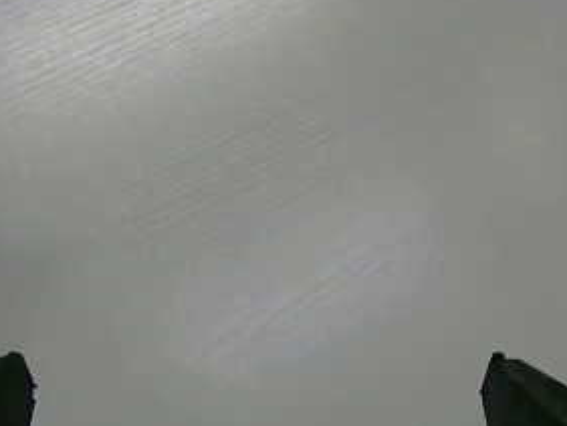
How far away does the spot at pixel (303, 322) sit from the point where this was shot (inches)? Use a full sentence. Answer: Along the camera's viewing axis, the spot at pixel (303, 322) is 15.1 inches out.
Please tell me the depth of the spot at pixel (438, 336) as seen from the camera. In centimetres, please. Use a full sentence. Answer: The estimated depth of the spot at pixel (438, 336) from the camera is 42.6 centimetres.
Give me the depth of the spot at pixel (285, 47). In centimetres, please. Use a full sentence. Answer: The distance between the lens and the spot at pixel (285, 47) is 36.0 centimetres.
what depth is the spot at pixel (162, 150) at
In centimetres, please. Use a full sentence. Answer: The spot at pixel (162, 150) appears at a camera distance of 33.9 centimetres.
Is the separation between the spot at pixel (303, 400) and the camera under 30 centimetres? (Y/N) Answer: N
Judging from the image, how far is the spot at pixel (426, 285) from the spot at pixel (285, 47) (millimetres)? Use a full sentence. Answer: Measured in 3D, the distance from the spot at pixel (426, 285) to the spot at pixel (285, 47) is 146 millimetres.
